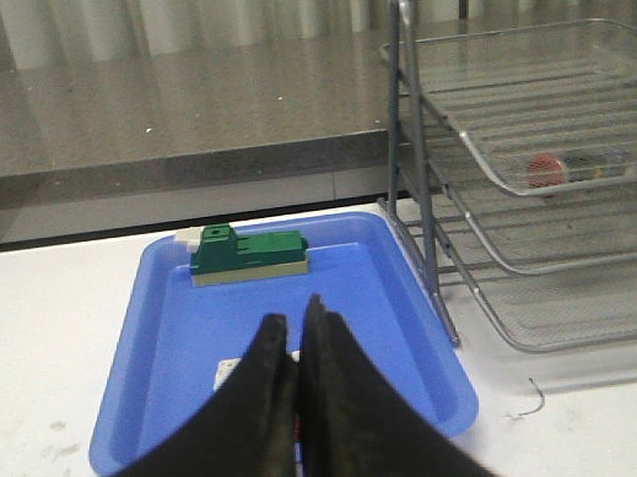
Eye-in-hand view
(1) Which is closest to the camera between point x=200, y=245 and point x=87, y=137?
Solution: Point x=200, y=245
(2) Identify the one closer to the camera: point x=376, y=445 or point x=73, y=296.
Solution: Point x=376, y=445
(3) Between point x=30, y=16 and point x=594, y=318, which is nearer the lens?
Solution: Point x=594, y=318
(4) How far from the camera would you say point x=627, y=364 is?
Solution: 47.0 centimeters
